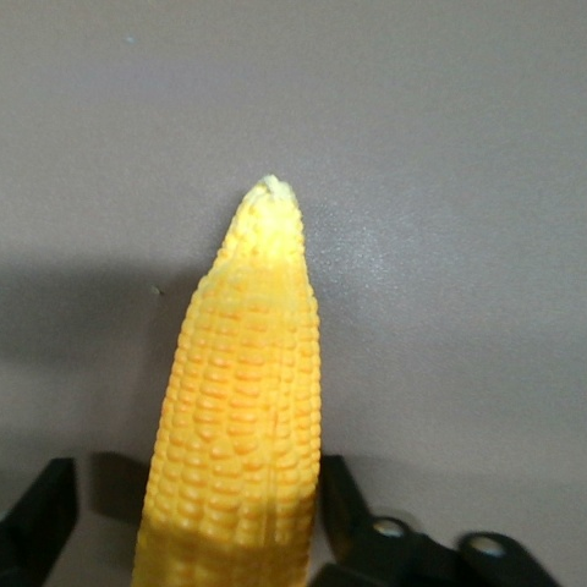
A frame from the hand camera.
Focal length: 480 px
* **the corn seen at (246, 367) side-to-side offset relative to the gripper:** right: 0.6 inches
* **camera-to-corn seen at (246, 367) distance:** 4.6 inches
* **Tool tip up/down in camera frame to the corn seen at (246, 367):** up
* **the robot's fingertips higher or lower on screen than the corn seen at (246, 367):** lower
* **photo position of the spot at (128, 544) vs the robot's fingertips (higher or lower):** lower
